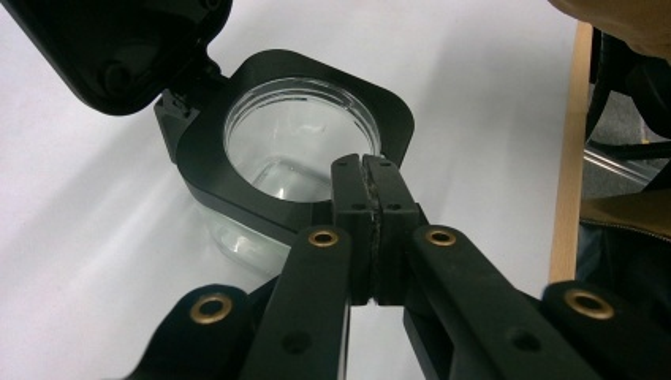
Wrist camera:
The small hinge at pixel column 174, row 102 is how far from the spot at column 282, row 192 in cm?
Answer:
8.9
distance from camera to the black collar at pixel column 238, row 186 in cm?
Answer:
11.0
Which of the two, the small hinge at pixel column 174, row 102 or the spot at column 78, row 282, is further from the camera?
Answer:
spot at column 78, row 282
